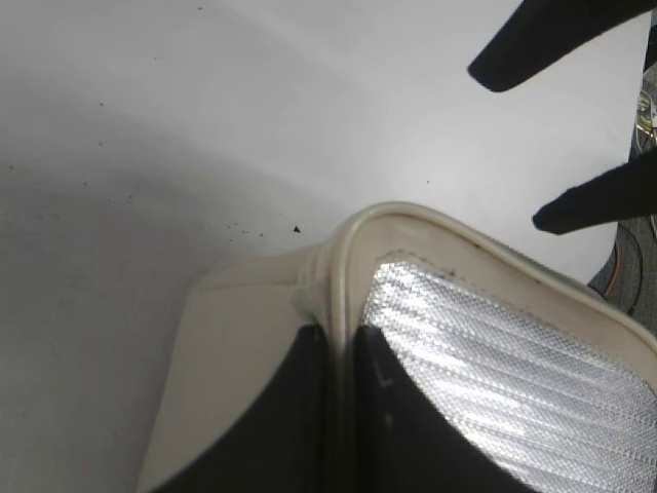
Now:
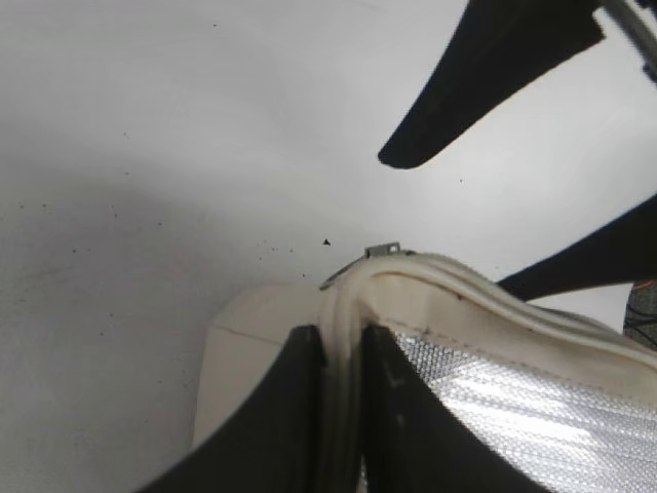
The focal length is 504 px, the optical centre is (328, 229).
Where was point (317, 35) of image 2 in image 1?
[299, 34]
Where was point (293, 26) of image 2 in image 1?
[276, 23]
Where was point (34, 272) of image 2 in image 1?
[5, 235]
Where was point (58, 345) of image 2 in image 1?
[24, 309]
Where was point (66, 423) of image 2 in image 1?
[27, 388]
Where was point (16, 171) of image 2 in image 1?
out of view
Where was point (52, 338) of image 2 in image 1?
[19, 302]
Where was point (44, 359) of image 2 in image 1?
[9, 323]
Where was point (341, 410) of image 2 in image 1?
moved
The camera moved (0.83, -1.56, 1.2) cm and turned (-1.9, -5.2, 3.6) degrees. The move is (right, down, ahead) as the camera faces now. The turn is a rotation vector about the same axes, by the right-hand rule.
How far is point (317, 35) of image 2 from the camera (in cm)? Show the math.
Match in image 1: (299, 34)
Lens distortion: small
Without the rotation = (299, 34) rotated by (1.9, 5.2, -3.6) degrees = (332, 16)
Disparity in y = 16 - 35 = -19 px
Pixels from centre = 16 - 229 = -213 px
Depth = (focal length * move down - pixels from centre * move ahead) / disparity = (504 * (-1.56) - (-213) * 1.2) / (-19) = (-786.24 - (-255.6)) / (-19) = -530.64 / (-19) = 27.9 cm
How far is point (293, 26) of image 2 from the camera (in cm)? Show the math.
Match in image 1: (276, 23)
Lens distortion: small
Without the rotation = (276, 23) rotated by (1.9, 5.2, -3.6) degrees = (308, 7)
Disparity in y = 7 - 26 = -19 px
Pixels from centre = 7 - 229 = -222 px
Depth = (focal length * move down - pixels from centre * move ahead) / disparity = (504 * (-1.56) - (-222) * 1.2) / (-19) = (-786.24 - (-266.4)) / (-19) = -519.84 / (-19) = 27.4 cm
